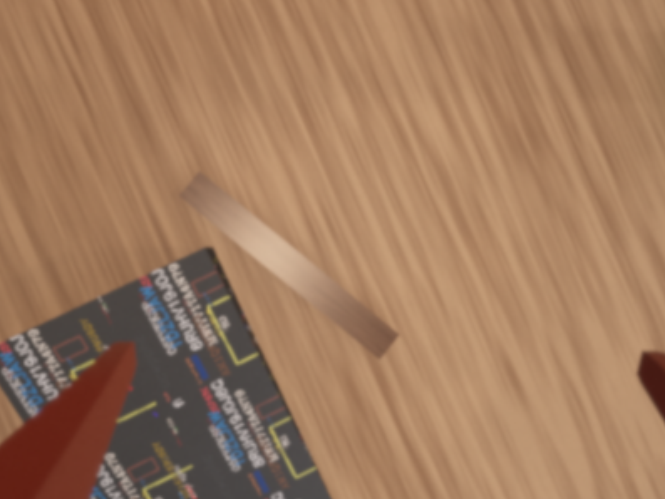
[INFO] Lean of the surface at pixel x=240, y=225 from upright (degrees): 90 deg
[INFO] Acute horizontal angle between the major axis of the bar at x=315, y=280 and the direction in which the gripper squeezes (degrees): 38 deg
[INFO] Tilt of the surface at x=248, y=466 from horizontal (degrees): 17 deg
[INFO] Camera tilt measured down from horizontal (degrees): 84 deg
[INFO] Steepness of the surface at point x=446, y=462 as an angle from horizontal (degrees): 0 deg
